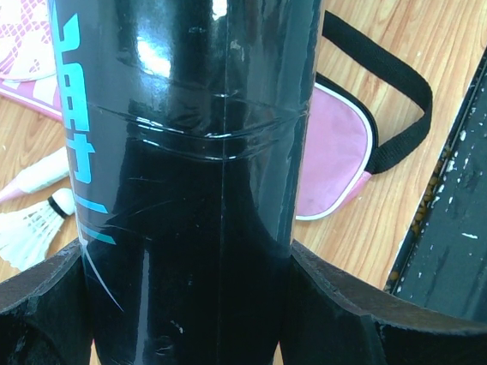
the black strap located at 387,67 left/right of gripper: Right
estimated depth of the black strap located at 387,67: 28 centimeters
